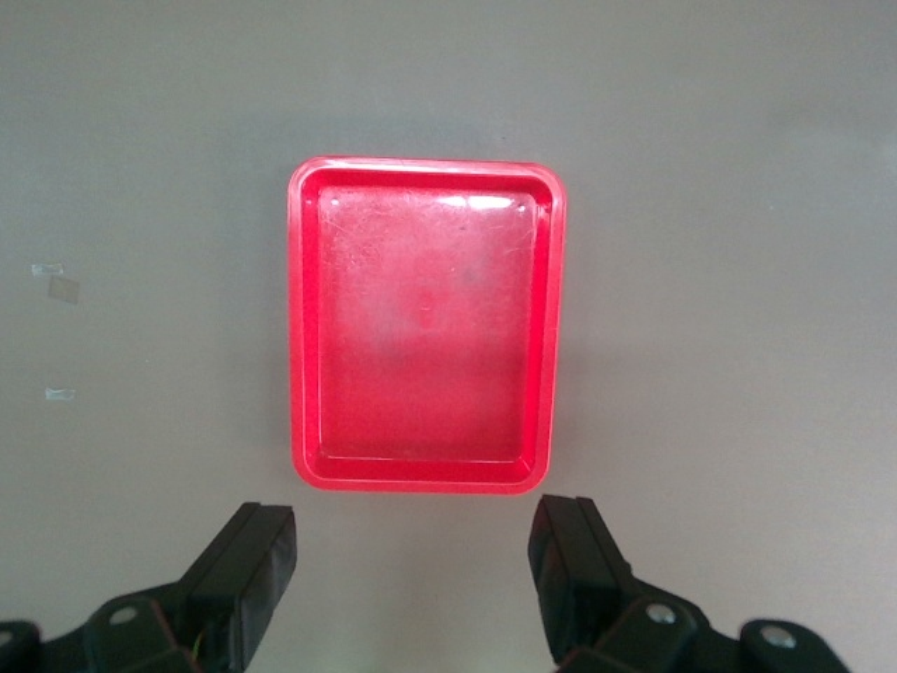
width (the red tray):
10 inches
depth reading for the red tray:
22 inches
